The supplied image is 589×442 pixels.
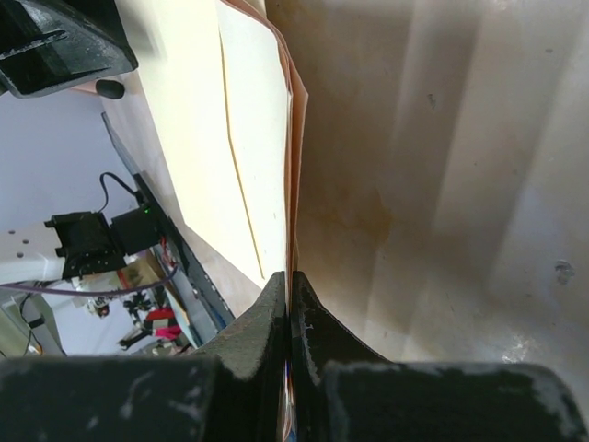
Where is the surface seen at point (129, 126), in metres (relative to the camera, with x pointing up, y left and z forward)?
(0.125, 0.218, 0.528)

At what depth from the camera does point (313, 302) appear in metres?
0.109

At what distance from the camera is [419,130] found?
93mm

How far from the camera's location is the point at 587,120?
0.202 ft

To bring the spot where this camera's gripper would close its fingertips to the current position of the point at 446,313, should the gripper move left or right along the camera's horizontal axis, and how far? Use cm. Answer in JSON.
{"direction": "right", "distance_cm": 4.5}

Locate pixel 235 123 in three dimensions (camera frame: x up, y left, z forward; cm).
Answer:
(4.1, 2.5, 17.0)

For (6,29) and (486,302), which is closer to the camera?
(486,302)

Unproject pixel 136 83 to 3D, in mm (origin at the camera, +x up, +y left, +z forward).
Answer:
(124, 143, 361)

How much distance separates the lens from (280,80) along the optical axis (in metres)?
0.125

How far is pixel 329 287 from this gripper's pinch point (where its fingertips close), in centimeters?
3.4

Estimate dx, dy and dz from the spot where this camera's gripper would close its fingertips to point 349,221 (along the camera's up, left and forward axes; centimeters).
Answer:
(2.1, -2.1, -1.0)

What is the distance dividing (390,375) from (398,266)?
0.095m

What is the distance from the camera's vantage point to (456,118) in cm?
8.3

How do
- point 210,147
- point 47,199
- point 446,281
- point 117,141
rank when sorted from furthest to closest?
1. point 47,199
2. point 117,141
3. point 210,147
4. point 446,281

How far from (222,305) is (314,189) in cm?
33.8

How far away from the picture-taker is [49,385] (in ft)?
0.105

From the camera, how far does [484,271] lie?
93 millimetres

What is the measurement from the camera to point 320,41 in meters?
0.111

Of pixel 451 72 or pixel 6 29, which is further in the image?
pixel 6 29

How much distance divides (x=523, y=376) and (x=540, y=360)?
2.79 inches

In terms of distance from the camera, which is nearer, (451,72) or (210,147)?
(451,72)

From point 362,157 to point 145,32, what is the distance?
0.158 meters

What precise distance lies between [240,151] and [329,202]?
52mm

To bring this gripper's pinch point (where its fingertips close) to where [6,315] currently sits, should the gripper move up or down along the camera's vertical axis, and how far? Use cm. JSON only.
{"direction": "down", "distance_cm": 18.3}

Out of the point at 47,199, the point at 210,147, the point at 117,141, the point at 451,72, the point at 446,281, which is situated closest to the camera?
the point at 451,72

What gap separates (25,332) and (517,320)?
1061 mm

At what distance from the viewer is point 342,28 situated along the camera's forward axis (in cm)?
10.1
